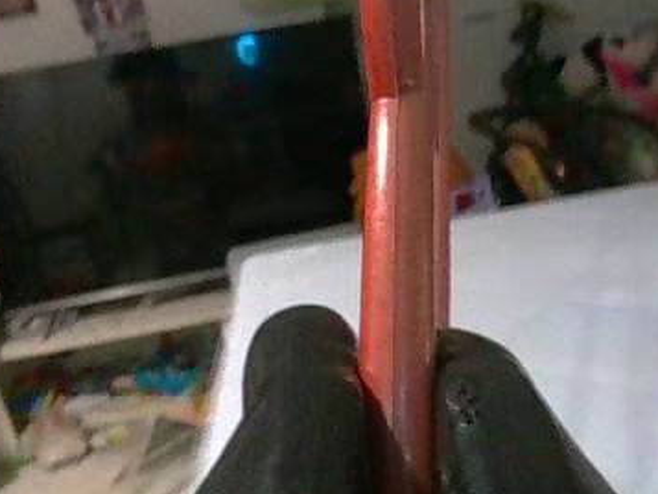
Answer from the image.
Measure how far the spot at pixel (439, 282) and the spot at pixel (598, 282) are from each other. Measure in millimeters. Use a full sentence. A string stretched from the spot at pixel (439, 282) to the spot at pixel (598, 282) would measure 469 mm.
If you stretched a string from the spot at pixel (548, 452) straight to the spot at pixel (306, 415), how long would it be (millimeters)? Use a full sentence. The spot at pixel (548, 452) and the spot at pixel (306, 415) sit about 22 mm from each other.
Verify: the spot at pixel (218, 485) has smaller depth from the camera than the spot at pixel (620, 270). Yes
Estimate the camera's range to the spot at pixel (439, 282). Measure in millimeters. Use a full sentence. Seen from the camera, the spot at pixel (439, 282) lies at a depth of 92 mm.
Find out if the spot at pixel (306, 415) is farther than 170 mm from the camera No
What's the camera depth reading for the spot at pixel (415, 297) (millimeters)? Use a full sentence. From the lens, the spot at pixel (415, 297) is about 83 mm away.
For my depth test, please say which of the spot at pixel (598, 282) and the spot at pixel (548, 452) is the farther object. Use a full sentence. Of the spot at pixel (598, 282) and the spot at pixel (548, 452), the one farther from the camera is the spot at pixel (598, 282).
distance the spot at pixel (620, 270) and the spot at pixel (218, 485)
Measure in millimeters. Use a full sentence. Going straight from the spot at pixel (620, 270) to the spot at pixel (218, 485) covers 530 mm.
